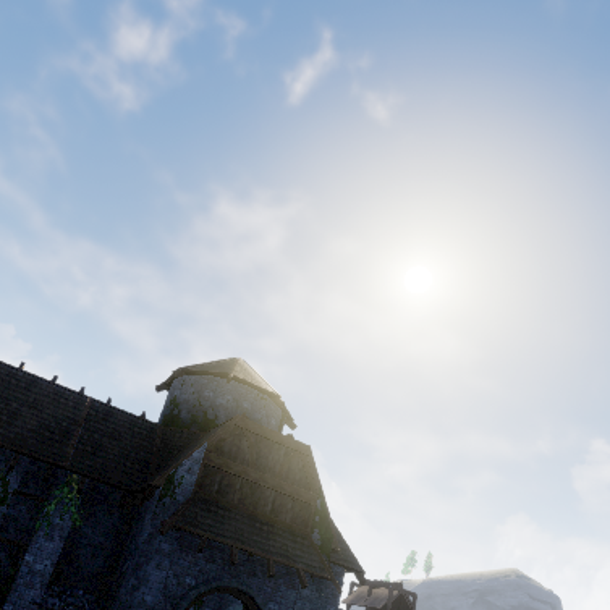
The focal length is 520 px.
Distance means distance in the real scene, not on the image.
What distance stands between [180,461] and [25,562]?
5.80m

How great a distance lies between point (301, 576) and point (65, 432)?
9.54 meters

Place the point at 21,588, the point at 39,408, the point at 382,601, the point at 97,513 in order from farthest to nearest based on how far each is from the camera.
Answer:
the point at 382,601 → the point at 39,408 → the point at 97,513 → the point at 21,588

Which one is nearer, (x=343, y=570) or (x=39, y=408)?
(x=39, y=408)

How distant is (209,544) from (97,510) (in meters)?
4.40

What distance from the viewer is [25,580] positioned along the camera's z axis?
14249 mm

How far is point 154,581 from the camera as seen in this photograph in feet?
45.0

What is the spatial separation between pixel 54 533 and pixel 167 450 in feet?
16.5

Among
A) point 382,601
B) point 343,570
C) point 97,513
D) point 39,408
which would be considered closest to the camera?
point 97,513

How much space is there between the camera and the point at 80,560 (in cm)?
1545

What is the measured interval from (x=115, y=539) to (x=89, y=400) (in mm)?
5518

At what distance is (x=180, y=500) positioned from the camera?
15.1 m

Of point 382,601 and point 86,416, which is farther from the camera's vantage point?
point 382,601

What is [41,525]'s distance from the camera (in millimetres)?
15049

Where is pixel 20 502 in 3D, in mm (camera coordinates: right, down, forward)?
(-9298, 6511, 15267)

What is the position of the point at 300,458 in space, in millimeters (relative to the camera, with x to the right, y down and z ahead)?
(-207, 5663, 18038)

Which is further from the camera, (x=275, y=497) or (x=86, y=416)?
(x=86, y=416)

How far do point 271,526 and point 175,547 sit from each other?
130 inches

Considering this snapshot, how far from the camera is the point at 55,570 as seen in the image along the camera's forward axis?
14966 mm

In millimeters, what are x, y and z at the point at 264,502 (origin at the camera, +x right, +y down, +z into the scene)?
(-1379, 6780, 16630)

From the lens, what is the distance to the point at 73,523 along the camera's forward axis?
51.9 feet

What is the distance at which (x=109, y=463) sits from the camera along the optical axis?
1716cm

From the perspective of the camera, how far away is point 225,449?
54.8ft
